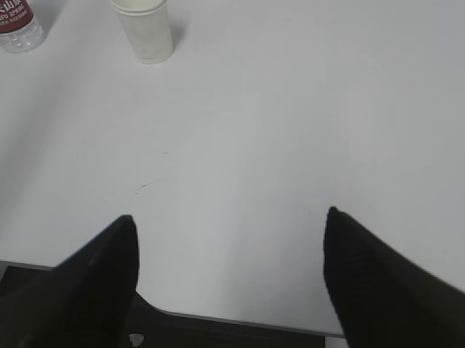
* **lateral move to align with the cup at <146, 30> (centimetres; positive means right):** -9.6
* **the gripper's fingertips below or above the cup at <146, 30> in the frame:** below
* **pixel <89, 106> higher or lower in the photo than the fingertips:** higher
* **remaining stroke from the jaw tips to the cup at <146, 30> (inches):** 14.5
